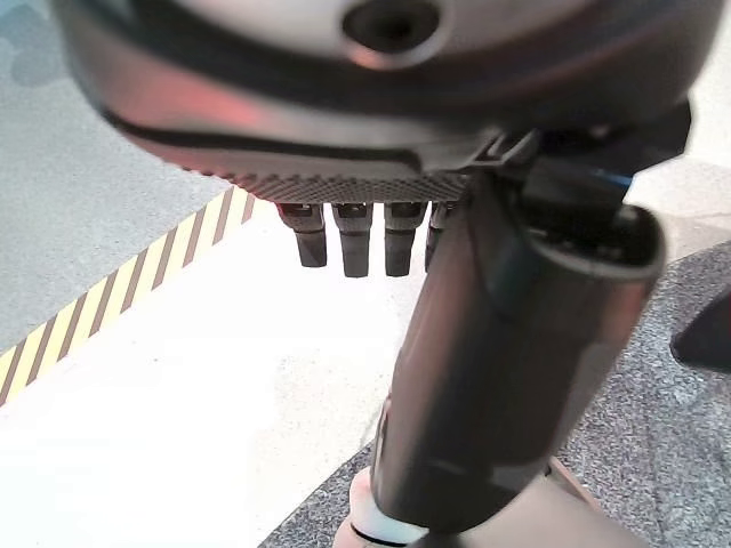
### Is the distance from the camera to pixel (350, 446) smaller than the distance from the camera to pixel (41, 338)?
Yep.

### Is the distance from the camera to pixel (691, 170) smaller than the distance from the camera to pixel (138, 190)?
Yep.

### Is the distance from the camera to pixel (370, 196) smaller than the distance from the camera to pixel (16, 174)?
Yep.

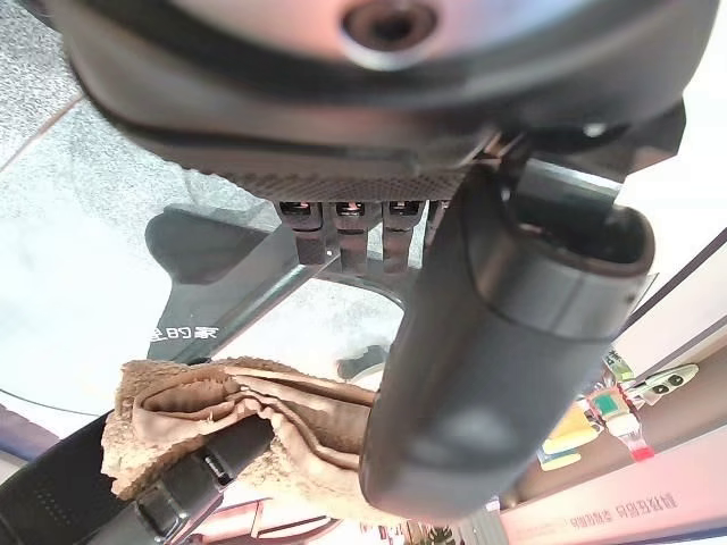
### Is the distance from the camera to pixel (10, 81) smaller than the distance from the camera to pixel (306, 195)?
Nope.

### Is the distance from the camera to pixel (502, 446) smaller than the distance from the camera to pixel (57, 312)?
Yep.

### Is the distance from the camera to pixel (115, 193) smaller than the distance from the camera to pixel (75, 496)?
Nope.

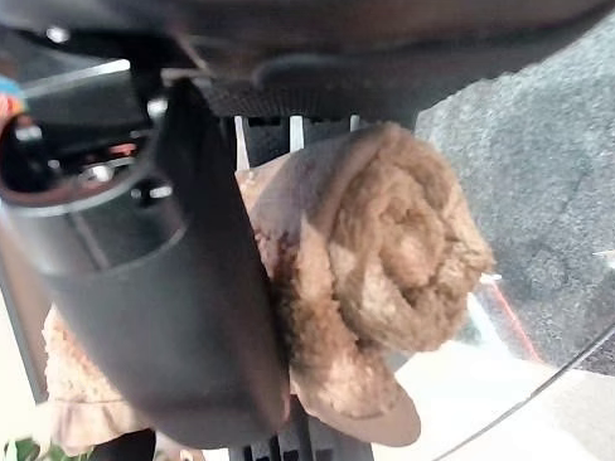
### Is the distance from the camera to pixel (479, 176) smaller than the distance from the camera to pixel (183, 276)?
Nope.

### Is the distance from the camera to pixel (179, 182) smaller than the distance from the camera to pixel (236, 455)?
Yep.

